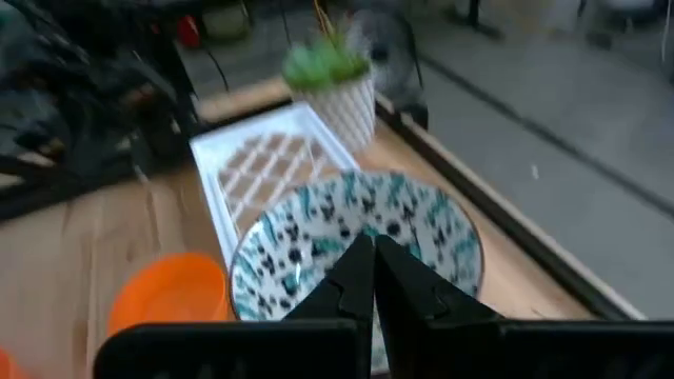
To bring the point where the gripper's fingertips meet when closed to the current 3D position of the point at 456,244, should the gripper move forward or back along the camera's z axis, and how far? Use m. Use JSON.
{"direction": "forward", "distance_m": 0.063}

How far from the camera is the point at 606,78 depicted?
8.257 feet

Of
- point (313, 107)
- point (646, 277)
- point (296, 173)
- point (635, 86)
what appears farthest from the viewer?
point (635, 86)

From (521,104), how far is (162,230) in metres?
2.488

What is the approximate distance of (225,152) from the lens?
0.364m

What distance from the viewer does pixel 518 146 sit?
6.700 ft

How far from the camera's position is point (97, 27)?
0.373m

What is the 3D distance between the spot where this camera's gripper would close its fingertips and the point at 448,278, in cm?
8.3

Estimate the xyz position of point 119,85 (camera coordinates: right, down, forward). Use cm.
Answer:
(-23.5, -11.1, 35.6)

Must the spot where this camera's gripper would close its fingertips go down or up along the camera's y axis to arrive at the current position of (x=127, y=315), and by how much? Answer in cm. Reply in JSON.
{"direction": "down", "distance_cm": 11.6}

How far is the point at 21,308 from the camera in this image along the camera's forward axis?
0.419 metres

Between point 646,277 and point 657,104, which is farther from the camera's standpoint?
point 657,104

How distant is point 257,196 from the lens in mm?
317

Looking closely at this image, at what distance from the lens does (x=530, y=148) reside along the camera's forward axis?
6.619 feet

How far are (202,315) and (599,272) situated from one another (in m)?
1.635

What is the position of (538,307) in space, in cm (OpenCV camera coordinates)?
(21.3, 12.7, 36.7)

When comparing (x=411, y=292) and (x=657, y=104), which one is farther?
(x=657, y=104)

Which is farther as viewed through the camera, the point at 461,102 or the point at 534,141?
the point at 461,102

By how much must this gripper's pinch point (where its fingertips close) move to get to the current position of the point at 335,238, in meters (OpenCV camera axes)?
(-0.015, 0.011, 0.104)

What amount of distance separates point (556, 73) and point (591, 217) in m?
1.517

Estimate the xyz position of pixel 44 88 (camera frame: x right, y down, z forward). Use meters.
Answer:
(-0.308, -0.105, 0.349)

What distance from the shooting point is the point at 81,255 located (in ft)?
1.550

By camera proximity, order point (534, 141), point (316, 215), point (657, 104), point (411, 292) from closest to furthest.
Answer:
point (411, 292) < point (316, 215) < point (534, 141) < point (657, 104)

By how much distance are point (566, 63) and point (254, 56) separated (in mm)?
2635

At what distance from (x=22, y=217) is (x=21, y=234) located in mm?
42

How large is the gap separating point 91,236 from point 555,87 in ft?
9.474

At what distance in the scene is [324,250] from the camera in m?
0.212
